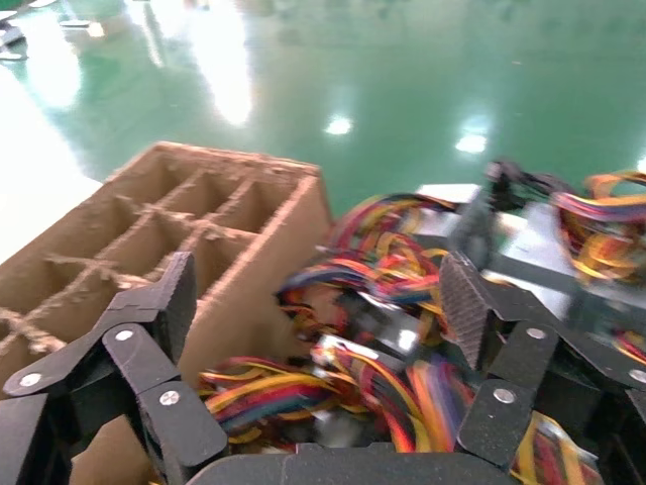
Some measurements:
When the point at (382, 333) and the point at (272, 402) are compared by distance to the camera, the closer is the point at (272, 402).
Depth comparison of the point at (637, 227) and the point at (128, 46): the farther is the point at (128, 46).
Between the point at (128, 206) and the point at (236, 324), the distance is 242 mm.
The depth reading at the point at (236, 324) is 404 mm.
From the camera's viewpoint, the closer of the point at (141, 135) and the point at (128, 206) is the point at (128, 206).
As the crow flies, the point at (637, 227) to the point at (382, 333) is 206 mm.
